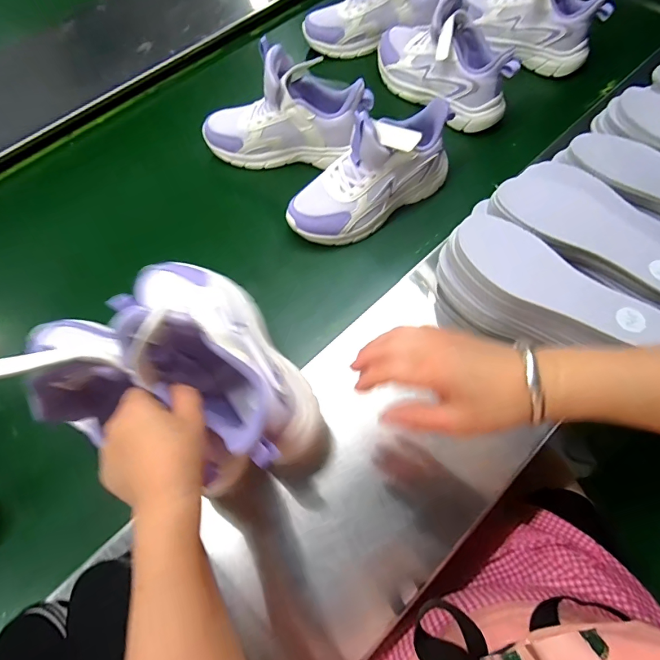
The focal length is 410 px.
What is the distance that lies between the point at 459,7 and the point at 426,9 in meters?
0.103

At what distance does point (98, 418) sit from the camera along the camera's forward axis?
0.350 m

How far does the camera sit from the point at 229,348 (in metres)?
0.338

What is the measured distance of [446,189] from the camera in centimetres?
61.3

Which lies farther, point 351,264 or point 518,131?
point 518,131

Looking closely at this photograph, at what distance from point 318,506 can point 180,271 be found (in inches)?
12.79

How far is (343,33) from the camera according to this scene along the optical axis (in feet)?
2.273

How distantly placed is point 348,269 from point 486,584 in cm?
39.9

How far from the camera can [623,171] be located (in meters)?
0.588

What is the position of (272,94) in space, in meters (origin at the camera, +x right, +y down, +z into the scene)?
(-0.074, -0.303, 0.534)

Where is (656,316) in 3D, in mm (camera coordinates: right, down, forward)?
(311, -13, 395)

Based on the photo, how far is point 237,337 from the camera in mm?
365

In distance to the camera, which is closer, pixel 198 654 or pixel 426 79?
pixel 198 654

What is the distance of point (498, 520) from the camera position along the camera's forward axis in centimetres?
58.2

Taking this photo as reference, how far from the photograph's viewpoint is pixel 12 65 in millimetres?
679

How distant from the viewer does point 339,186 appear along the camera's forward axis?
53.2 cm

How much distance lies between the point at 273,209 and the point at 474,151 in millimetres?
324

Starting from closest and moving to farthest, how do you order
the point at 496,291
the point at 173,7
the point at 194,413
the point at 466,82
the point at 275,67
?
the point at 194,413 < the point at 496,291 < the point at 275,67 < the point at 466,82 < the point at 173,7

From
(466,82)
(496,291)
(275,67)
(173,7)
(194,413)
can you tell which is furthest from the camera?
(173,7)

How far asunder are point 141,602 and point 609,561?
0.471 meters

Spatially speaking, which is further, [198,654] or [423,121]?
[423,121]

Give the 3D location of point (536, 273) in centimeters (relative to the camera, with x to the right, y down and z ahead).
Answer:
(22.4, -6.2, 45.0)

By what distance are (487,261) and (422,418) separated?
27.6 cm
